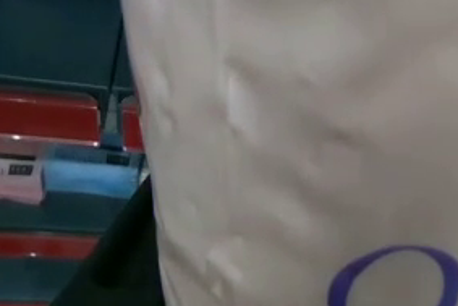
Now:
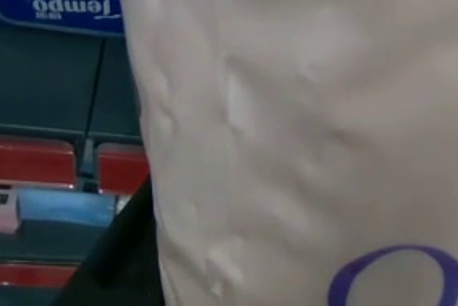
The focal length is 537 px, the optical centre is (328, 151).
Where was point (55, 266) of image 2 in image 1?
[80, 238]
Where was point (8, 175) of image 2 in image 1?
[34, 132]
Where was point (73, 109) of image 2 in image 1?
[97, 63]
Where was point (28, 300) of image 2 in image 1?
[53, 275]
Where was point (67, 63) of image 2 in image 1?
[90, 18]
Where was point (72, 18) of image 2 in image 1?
out of view
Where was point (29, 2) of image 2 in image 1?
out of view
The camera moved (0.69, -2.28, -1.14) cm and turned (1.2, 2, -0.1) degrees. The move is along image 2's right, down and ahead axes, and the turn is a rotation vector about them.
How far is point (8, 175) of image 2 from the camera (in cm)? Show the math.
Match in image 1: (34, 132)
Lens distortion: small
Corrected for the turn = (34, 132) rotated by (-1.2, -2, 0.1) degrees = (9, 142)
Parallax in y = 142 − 175 = -33 px
Pixels from centre = 142 − 151 = -9 px
Depth = (focal length × move down − pixels from centre × move ahead) / parallax = (537 × (-2.28) − (-9) × (-1.14)) / (-33) = (-1224.36 − 10.26) / (-33) = -1234.62 / (-33) = 37.4 cm
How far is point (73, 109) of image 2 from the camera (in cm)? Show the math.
Match in image 1: (97, 63)
Lens distortion: small
Corrected for the turn = (97, 63) rotated by (-1.2, -2, 0.1) degrees = (75, 73)
Parallax in y = 73 − 109 = -36 px
Pixels from centre = 73 − 151 = -78 px
Depth = (focal length × move down − pixels from centre × move ahead) / parallax = (537 × (-2.28) − (-78) × (-1.14)) / (-36) = (-1224.36 − 88.92) / (-36) = -1313.28 / (-36) = 36.5 cm
